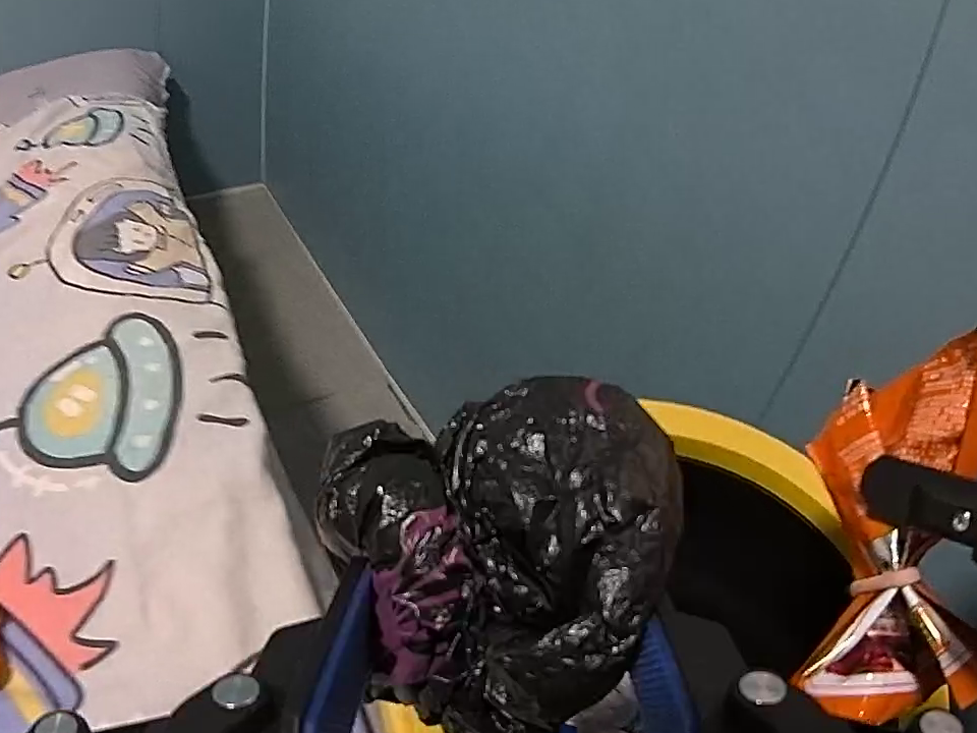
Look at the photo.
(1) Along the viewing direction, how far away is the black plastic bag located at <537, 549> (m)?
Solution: I'd say 0.106m.
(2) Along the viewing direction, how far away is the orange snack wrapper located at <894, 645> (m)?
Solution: I'd say 0.161m.
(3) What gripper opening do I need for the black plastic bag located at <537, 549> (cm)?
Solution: About 5.8cm.
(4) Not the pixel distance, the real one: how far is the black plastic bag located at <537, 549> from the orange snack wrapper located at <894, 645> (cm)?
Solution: ~14.2cm
